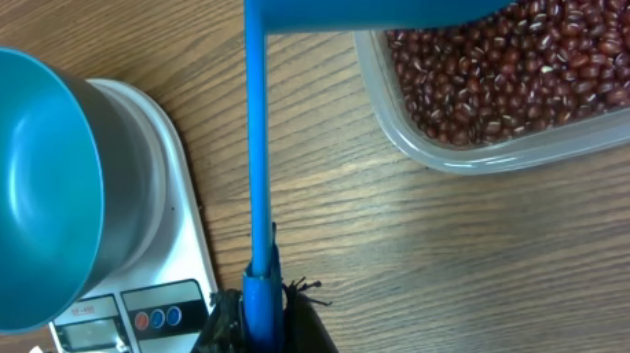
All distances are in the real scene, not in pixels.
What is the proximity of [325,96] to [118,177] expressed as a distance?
0.138 m

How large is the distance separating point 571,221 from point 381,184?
107mm

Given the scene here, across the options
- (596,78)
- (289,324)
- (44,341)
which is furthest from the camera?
(44,341)

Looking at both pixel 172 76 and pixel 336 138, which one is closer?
pixel 336 138

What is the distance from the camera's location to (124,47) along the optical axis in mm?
332

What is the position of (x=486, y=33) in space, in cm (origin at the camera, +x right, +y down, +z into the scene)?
(8.2, -6.9, 21.9)

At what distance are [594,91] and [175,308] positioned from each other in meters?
0.280

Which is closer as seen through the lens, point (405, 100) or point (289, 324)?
point (289, 324)

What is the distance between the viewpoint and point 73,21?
34.3cm

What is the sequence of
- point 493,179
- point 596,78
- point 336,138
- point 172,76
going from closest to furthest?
point 596,78 < point 493,179 < point 336,138 < point 172,76

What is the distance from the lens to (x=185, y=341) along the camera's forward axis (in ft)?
1.037

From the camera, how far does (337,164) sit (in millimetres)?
296

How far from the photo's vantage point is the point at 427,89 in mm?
232

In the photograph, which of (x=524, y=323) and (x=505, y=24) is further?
(x=524, y=323)

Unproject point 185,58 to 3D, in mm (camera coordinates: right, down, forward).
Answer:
(-96, -87, 319)

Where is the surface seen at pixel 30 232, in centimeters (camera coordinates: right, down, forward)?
(-21.0, 4.2, 31.5)

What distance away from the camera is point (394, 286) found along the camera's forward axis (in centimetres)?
29.3

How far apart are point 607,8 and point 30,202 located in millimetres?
375

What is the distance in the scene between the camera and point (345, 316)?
302 mm

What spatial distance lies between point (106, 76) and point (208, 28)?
96 mm

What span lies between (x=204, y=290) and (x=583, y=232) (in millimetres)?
235

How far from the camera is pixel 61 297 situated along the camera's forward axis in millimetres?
269

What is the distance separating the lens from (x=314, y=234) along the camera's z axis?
30.3 cm
